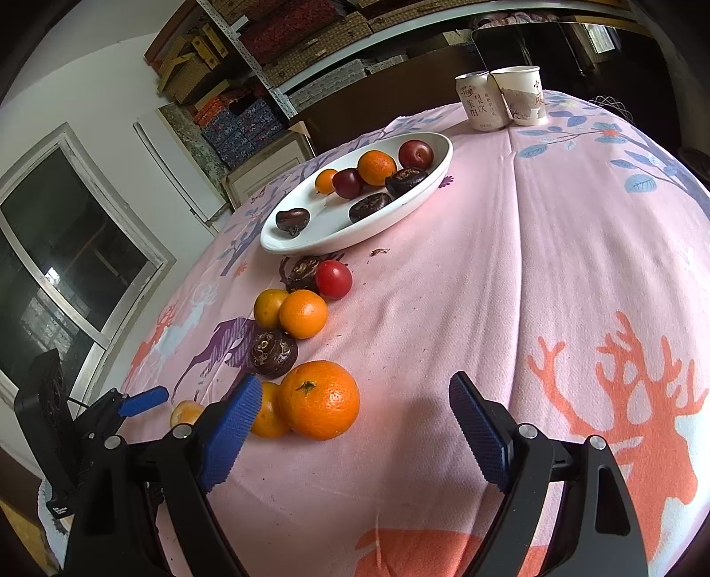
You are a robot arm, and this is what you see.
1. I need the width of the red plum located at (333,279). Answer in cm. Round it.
3cm.
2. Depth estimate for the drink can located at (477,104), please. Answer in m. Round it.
0.28m.
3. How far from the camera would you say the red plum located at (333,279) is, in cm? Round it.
21cm.
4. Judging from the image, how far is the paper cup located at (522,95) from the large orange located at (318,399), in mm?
404mm.
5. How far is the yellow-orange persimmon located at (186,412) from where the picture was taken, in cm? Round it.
18cm.
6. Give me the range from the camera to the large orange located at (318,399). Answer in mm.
124mm.
